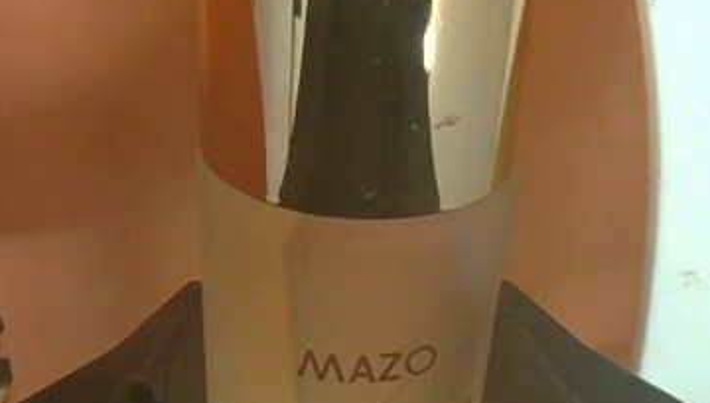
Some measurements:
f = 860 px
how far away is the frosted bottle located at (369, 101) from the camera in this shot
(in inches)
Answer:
4.0 inches
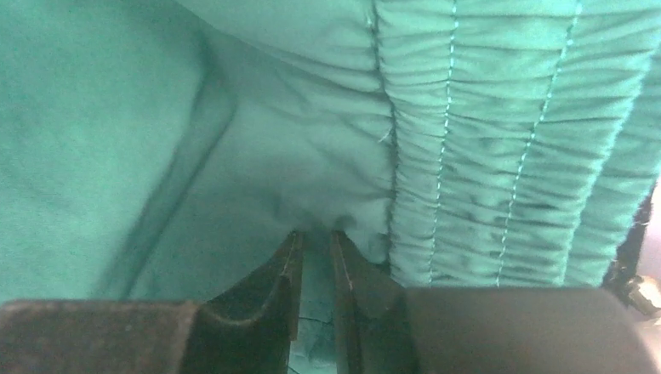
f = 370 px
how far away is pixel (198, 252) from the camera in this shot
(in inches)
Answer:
6.0 inches
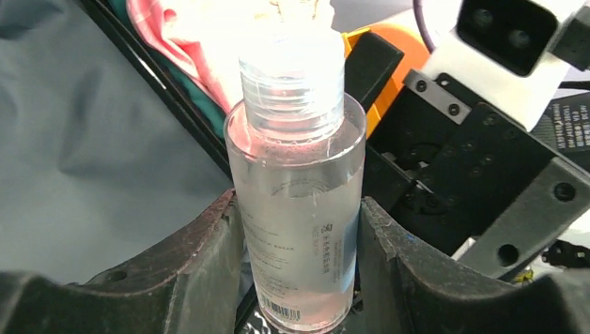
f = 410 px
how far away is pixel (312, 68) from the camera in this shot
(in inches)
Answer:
3.7 inches
